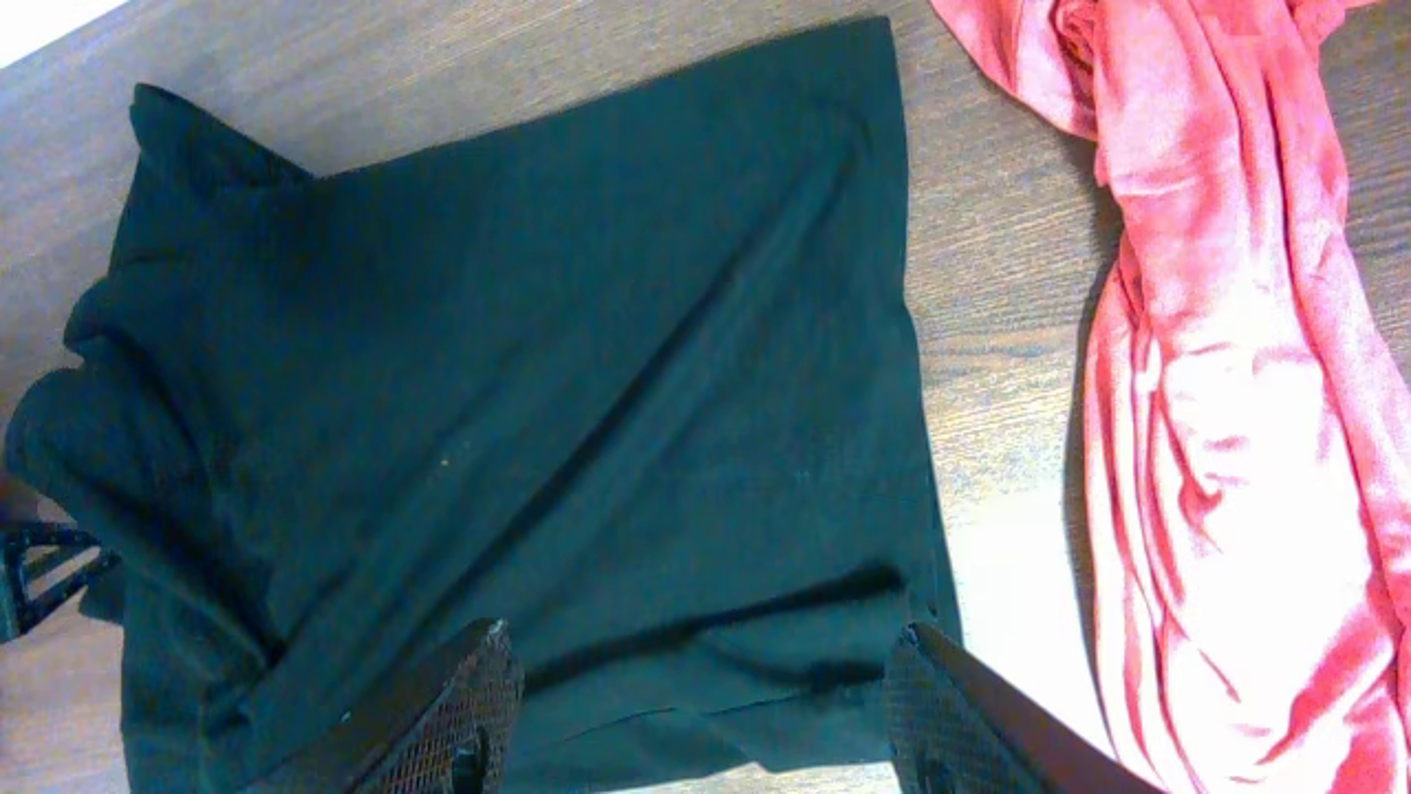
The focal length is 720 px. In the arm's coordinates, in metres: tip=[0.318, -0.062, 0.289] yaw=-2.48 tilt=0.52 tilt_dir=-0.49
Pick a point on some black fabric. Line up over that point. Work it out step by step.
Black fabric: at (497, 376)
Going straight down, the gripper lands at: (825, 485)
Gap right in the image ~ -0.193 m
Gap up in the image ~ 0.060 m
Image right, in the arm's axes = (cos(yaw), sin(yaw)) = (cos(-2.48), sin(-2.48)) = (-0.789, -0.614)
Image up, in the arm's axes = (-sin(yaw), cos(yaw)) = (0.614, -0.789)
Move = gap right * image right + gap up * image up = -0.193 * (-0.789, -0.614) + 0.060 * (0.614, -0.789) = (0.189, 0.071) m
Target = tip + move = (0.318, -0.062) + (0.189, 0.071) = (0.507, 0.009) m
Length of the move = sqrt(0.189**2 + 0.071**2) = 0.202 m
Lined up before the move (within 0.02 m)? 0.202 >= 0.02, so no
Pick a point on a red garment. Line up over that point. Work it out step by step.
Red garment: at (1246, 404)
Going straight down, the gripper lands at: (825, 485)
Gap right in the image ~ 0.189 m
Gap up in the image ~ 0.041 m
Image right, in the arm's axes = (cos(yaw), sin(yaw)) = (cos(-2.48), sin(-2.48)) = (-0.789, -0.614)
Image up, in the arm's axes = (-sin(yaw), cos(yaw)) = (0.614, -0.789)
Move = gap right * image right + gap up * image up = 0.189 * (-0.789, -0.614) + 0.041 * (0.614, -0.789) = (-0.124, -0.148) m
Target = tip + move = (0.318, -0.062) + (-0.124, -0.148) = (0.194, -0.210) m
Length of the move = sqrt((-0.124)**2 + (-0.148)**2) = 0.193 m
Lined up before the move (within 0.02 m)? 0.193 >= 0.02, so no
